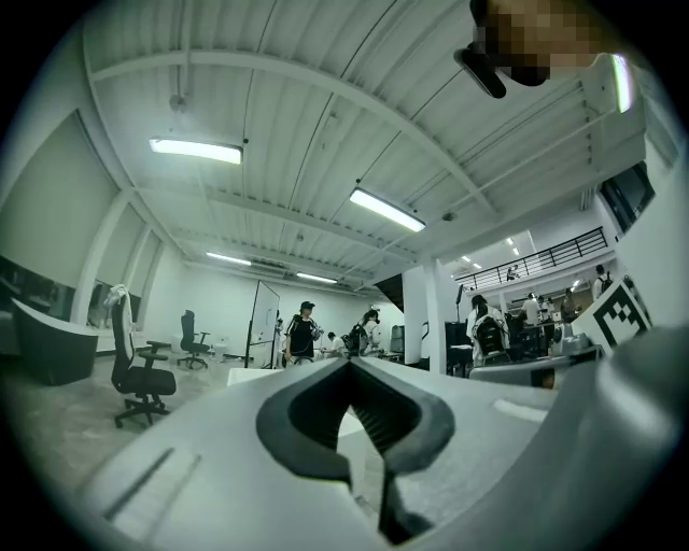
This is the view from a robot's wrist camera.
- Checking: how far is pixel [304, 149] from my camera right now? Answer in centimeters.
- Approx. 145 centimetres
- Would you say pixel [374, 243] or pixel [259, 166] is farther from the camera?
- Pixel [374, 243]
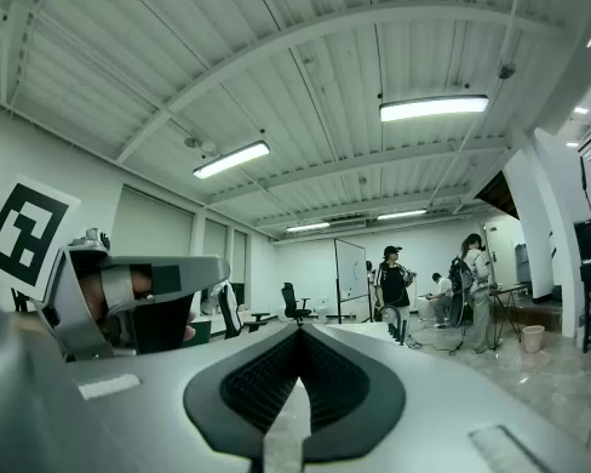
- Checking: how far is pixel [435, 323] from my camera right now? Answer in centimeters.
- Approx. 302 centimetres
- Would you say pixel [182, 100] or pixel [374, 222] is farther from the camera?
- Pixel [374, 222]
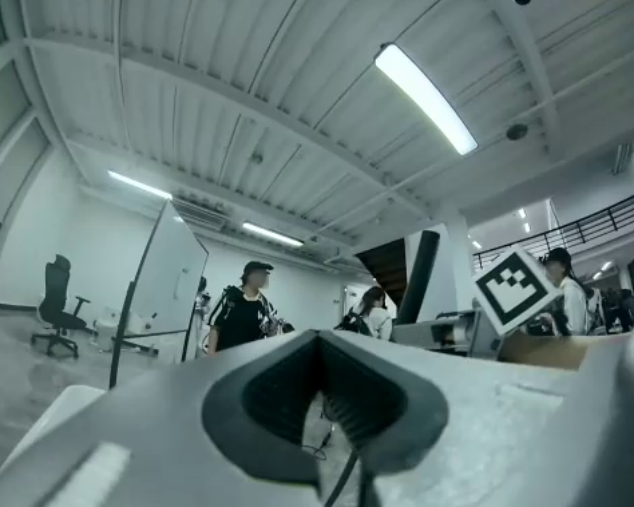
- Checking: how far is pixel [417, 182] from my camera right now? Answer in centimeters.
- Approx. 232 centimetres
- Would you say pixel [316, 305] or pixel [411, 75] is farther from the camera?
- Pixel [316, 305]
